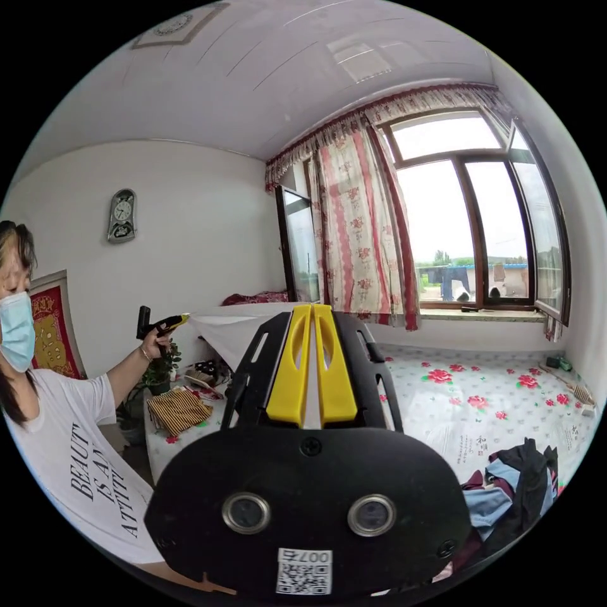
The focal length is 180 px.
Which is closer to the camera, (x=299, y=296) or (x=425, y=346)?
(x=425, y=346)

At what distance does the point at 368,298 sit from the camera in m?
1.586

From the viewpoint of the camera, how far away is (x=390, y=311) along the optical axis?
147.2 cm

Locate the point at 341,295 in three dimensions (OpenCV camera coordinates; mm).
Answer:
(367, -134, 1722)

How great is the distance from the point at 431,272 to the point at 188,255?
2.283m

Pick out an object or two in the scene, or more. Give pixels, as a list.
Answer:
- flowered bed [480,391]

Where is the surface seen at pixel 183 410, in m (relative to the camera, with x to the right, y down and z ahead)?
(-0.720, 0.603, 0.810)

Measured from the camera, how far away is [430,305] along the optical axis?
4.607 ft

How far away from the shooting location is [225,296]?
1.733 meters

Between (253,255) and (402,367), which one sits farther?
(253,255)

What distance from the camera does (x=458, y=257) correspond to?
116.5cm

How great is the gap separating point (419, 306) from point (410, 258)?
1.330 ft

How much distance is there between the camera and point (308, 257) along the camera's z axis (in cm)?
188.1

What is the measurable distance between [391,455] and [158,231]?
1.951 m

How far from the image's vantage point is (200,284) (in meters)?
1.549

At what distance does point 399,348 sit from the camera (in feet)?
4.943

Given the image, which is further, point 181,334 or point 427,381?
point 181,334

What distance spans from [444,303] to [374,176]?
130.7cm
